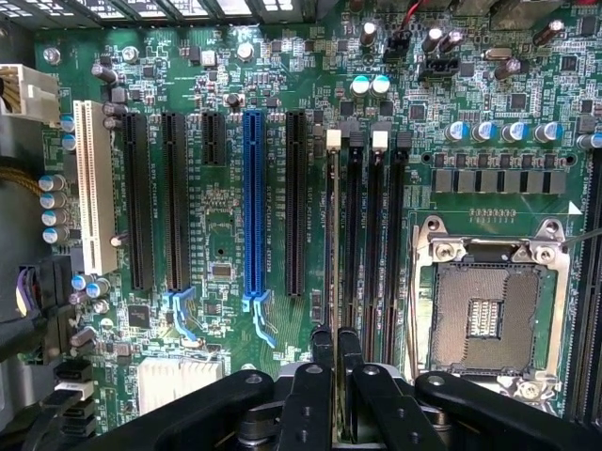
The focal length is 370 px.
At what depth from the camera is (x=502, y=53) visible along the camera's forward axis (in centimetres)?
16.8

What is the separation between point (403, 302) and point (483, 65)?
11.9 cm

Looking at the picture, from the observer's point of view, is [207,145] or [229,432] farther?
[207,145]

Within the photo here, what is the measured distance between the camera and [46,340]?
0.186m

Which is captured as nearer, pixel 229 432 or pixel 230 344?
pixel 229 432

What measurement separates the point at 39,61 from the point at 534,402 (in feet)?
1.007

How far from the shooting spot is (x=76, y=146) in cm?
17.6

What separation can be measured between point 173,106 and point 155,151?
0.025 m

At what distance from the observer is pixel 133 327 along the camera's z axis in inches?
8.08

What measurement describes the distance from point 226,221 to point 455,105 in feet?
0.412

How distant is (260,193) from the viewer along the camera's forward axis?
0.180 metres

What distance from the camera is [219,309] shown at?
19.8 centimetres

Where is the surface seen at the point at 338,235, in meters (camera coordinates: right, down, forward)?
(0.019, 0.003, 0.184)

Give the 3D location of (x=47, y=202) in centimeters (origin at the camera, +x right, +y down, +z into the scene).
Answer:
(-13.1, -1.4, 18.9)

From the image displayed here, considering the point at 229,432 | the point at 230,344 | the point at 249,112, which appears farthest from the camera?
the point at 230,344

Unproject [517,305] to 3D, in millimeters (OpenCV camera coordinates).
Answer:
(108, 38, 182)

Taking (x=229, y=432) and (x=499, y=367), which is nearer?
(x=229, y=432)

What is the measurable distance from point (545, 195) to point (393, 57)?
9.8cm

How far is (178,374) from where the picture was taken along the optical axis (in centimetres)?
19.6

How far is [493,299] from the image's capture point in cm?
18.3

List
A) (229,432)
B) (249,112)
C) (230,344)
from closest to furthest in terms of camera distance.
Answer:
1. (229,432)
2. (249,112)
3. (230,344)

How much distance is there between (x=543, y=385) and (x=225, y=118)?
209 mm

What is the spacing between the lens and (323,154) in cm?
18.2
